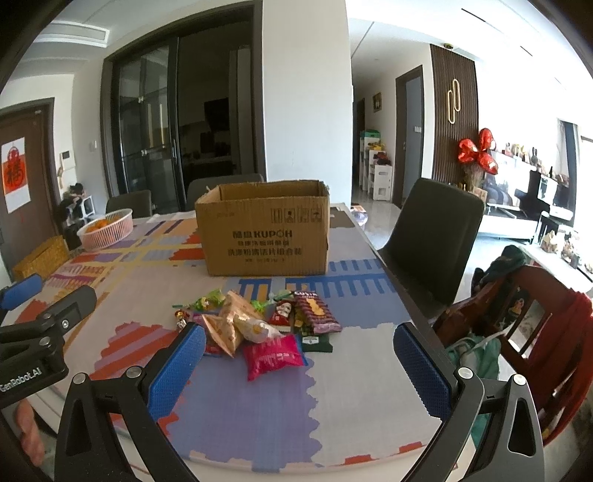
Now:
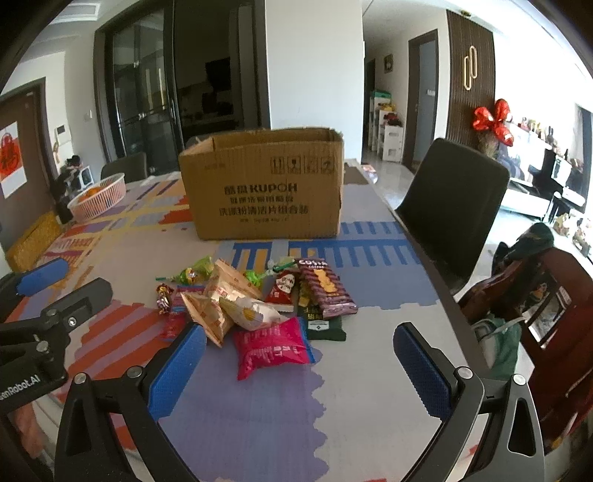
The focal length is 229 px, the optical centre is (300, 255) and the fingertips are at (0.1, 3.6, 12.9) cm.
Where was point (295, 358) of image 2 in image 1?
[293, 362]
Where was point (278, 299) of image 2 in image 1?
[278, 322]
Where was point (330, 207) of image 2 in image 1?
[319, 250]
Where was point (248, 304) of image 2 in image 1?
[256, 322]
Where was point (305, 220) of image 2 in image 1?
[299, 260]
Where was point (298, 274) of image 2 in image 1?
[294, 303]
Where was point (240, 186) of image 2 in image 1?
[246, 231]
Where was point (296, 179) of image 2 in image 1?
[291, 227]
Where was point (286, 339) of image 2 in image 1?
[286, 349]
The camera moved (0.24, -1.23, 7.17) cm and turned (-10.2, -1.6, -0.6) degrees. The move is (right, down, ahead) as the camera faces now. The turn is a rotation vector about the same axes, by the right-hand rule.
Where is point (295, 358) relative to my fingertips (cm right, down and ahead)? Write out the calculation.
In image 1: (293, 362)
Lens distortion: too large to triangulate
Depth ≈ 18.1 cm
Right of the camera ≈ -0.4 cm
Down from the camera ≈ 8.7 cm
From the fingertips = (right, down, depth) - fingertips = (-0.4, 8.7, 18.1) - (0.1, 3.6, 12.9) = (-0.5, 5.1, 5.2) cm
If I closed now, would that point be between the fingertips? no
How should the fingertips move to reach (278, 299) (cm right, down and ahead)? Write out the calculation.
In image 1: (278, 322)
Lens distortion: too large to triangulate
Depth ≈ 24.9 cm
Right of the camera = (x - centre x) * depth / focal length = (278 - 300) * 24.9 / 229 = -2.4 cm
Down from the camera = (y - centre y) * depth / focal length = (299 - 255) * 24.9 / 229 = 4.8 cm
From the fingertips = (right, down, depth) - fingertips = (-2.4, 4.8, 24.9) - (0.1, 3.6, 12.9) = (-2.5, 1.2, 12.0) cm
If I closed now, would that point be between the fingertips? no
